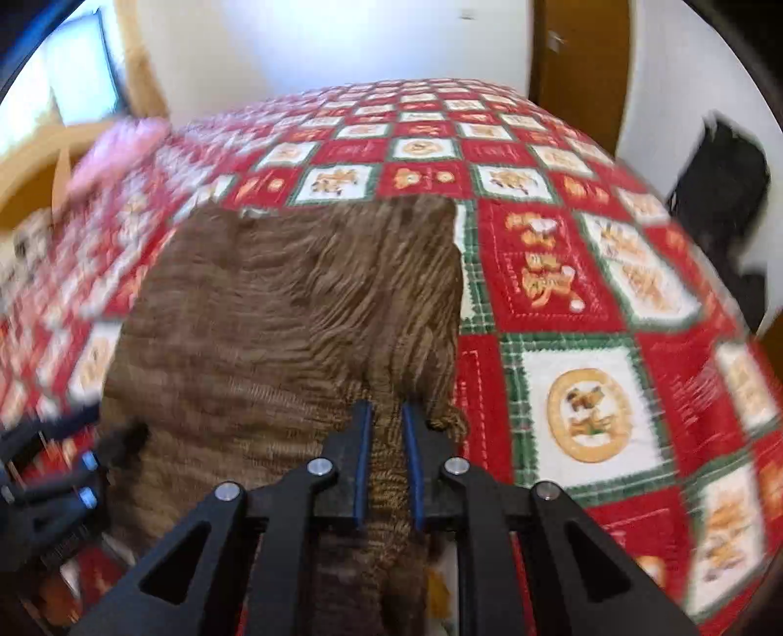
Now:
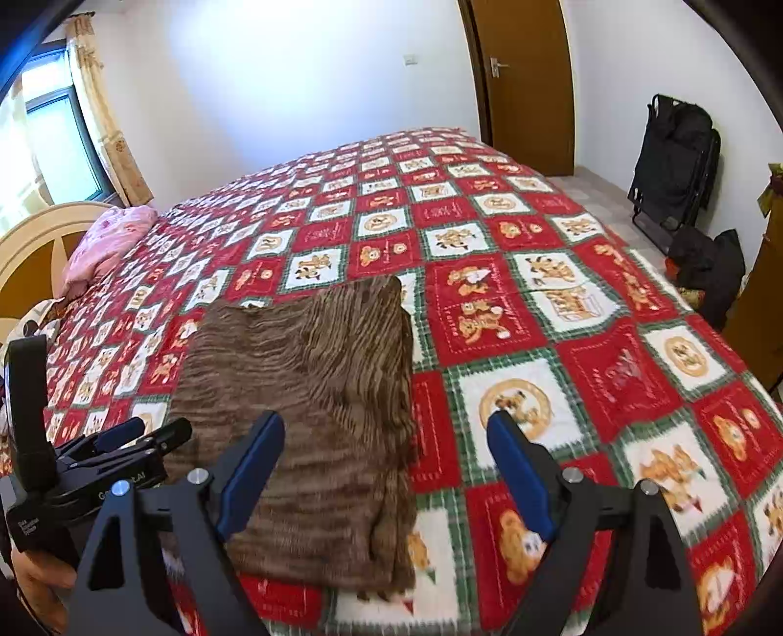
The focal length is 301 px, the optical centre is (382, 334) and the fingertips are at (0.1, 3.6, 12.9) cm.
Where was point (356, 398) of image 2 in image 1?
[386, 375]
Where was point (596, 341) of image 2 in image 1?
[677, 341]
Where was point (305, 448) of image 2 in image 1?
[295, 436]
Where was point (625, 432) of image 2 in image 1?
[708, 466]
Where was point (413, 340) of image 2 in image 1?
[462, 287]
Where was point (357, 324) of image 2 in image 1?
[395, 251]
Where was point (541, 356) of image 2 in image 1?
[623, 345]
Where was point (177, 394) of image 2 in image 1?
[130, 315]
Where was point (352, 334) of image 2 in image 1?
[384, 264]
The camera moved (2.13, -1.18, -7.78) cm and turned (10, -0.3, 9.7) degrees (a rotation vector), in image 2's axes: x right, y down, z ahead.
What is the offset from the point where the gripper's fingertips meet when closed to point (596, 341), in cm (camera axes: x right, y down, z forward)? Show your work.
Same point in image 1: (677, 341)
Lens distortion: too large to triangulate
Depth by eye ≈ 20.8 cm
Right of the camera ≈ 18.2 cm
Down from the camera ≈ 0.6 cm
Offset = (right, down, depth) − fingertips = (18.2, 0.6, 20.8) − (0.1, 3.6, 12.9) = (18.1, -3.0, 7.9) cm
Would closing now pinch that exact spot? no
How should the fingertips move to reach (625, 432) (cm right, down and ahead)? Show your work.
Same point in image 1: (708, 466)
Lens distortion: too large to triangulate
Depth by eye ≈ 14.0 cm
Right of the camera ≈ 15.8 cm
Down from the camera ≈ 6.4 cm
Offset = (right, down, depth) − fingertips = (15.8, 6.4, 14.0) − (0.1, 3.6, 12.9) = (15.7, 2.8, 1.1) cm
Would closing now pinch that exact spot? no
